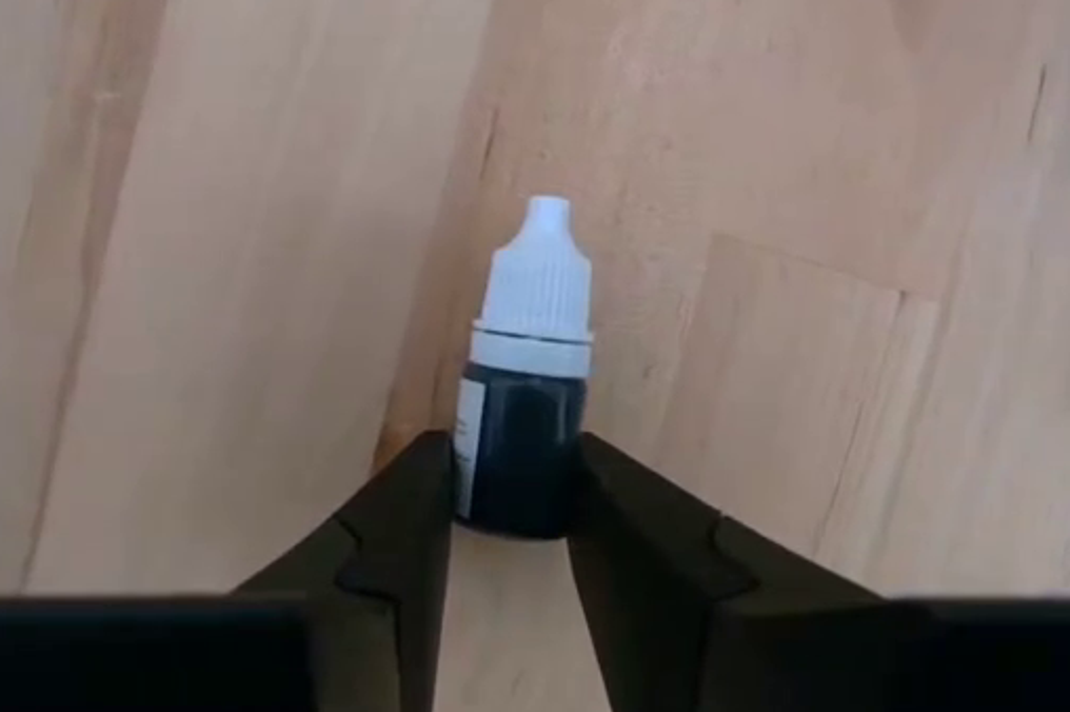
A gripper closing on the small bottle needs an opening of about 1.6 cm.
The camera is separated from the small bottle by 9.0 cm.
The camera sees the white cap at a depth of 9.1 cm.
At its longest, the small bottle measures roughly 4.7 cm.
The distance of the white cap at pixel (536, 304) from the small bottle at pixel (521, 386) is about 1.1 cm.
